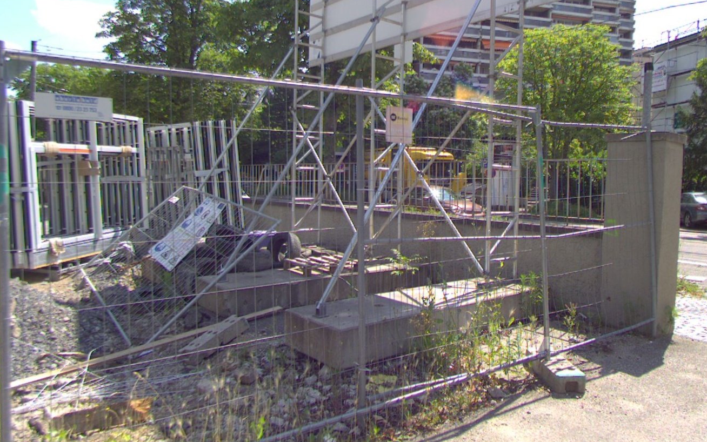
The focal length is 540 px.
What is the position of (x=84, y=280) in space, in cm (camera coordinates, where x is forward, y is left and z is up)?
(732, 355, -75)

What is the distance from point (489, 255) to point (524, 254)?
1.62 feet

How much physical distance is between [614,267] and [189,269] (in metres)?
4.61

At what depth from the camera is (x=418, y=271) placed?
7356 millimetres

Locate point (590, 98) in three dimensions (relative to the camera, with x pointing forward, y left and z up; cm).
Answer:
(2715, -1238, 617)

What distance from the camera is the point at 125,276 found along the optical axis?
297 inches

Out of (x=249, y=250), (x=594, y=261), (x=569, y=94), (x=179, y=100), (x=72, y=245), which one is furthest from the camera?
(x=569, y=94)

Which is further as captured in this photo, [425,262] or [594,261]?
[425,262]

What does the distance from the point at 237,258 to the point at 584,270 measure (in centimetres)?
371

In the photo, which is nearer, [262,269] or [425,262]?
[262,269]

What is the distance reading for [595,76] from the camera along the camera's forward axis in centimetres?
2880

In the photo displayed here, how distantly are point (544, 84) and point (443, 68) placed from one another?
25224 mm

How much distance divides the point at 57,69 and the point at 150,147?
145ft

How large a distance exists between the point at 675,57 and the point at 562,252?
128 ft

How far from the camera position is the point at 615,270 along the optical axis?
536cm

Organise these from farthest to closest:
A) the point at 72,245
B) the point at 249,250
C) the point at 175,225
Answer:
the point at 72,245 → the point at 175,225 → the point at 249,250

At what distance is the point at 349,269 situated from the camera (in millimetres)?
6780

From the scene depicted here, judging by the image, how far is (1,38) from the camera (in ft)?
6.95

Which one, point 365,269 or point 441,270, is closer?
point 365,269

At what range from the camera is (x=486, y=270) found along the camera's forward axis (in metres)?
6.83

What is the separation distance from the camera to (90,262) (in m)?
7.92

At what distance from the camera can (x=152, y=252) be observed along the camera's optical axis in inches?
275

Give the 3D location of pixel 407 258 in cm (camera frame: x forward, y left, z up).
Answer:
(749, -76, -49)
